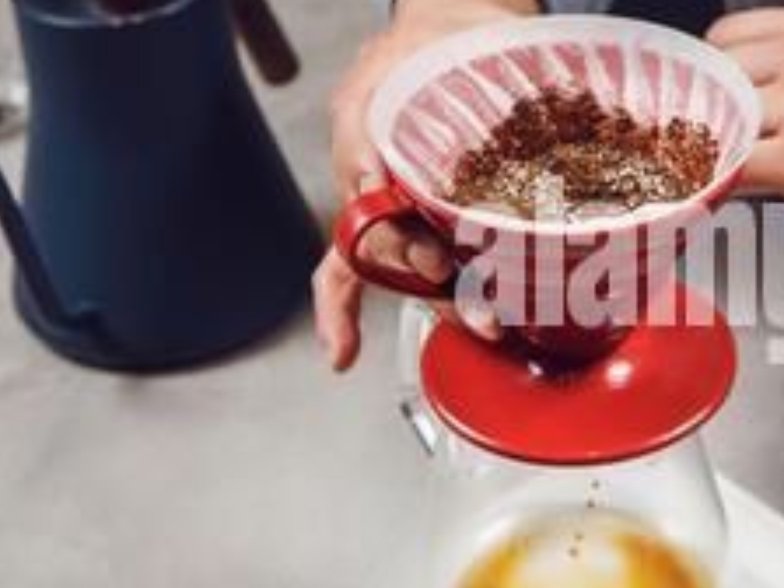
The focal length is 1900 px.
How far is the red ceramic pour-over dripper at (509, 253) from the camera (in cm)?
87.0
